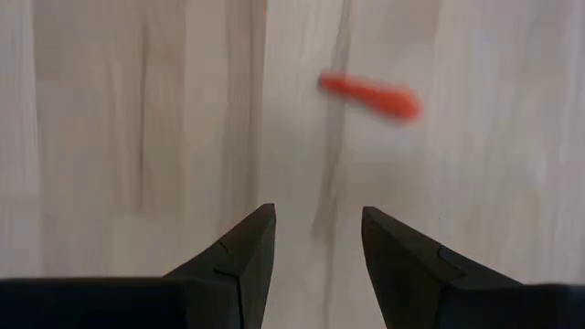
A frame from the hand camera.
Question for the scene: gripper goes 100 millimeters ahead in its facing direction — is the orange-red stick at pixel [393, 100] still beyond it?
No.
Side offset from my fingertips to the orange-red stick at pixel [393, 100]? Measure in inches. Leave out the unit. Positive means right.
1.7
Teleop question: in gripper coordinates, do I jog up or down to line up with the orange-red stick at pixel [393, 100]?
up
